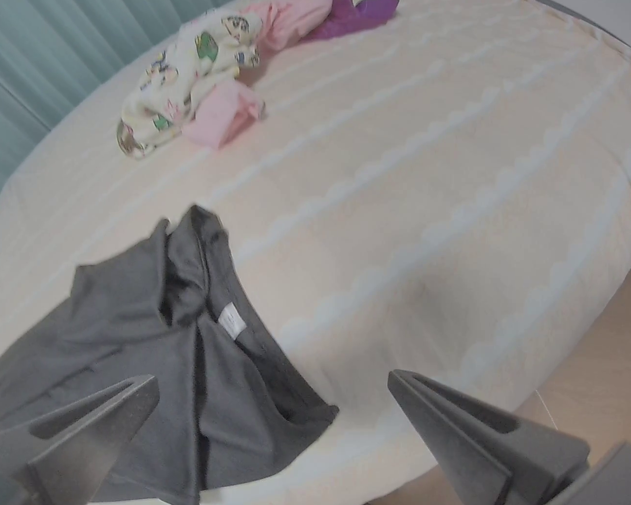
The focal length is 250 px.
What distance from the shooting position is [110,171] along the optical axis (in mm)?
308

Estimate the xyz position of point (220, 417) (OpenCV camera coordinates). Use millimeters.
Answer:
(-54, 102, 130)

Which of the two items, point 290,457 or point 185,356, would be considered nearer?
point 290,457

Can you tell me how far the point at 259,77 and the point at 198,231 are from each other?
278 millimetres

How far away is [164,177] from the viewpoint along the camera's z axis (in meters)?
0.263

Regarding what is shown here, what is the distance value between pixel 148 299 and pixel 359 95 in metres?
0.292

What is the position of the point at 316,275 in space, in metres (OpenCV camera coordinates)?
(0.001, 0.016, 0.175)

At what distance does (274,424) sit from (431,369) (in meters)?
0.094

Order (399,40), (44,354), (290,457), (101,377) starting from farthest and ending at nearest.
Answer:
(399,40)
(44,354)
(101,377)
(290,457)

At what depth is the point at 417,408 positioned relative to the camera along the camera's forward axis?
0.075m

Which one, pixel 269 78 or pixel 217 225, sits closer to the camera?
pixel 217 225

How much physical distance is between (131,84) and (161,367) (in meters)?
0.822

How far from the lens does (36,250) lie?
27.3 centimetres

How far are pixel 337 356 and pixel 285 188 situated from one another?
14.2 centimetres

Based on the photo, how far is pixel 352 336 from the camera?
153 mm

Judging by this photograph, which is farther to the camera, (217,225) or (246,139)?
(246,139)

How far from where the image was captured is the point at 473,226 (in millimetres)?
169

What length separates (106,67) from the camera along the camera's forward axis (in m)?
0.854

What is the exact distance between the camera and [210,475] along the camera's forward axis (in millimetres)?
116

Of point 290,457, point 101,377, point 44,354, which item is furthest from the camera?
point 44,354

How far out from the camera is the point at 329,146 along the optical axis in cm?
23.0

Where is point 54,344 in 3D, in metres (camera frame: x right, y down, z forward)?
(-0.278, 0.104, 0.173)
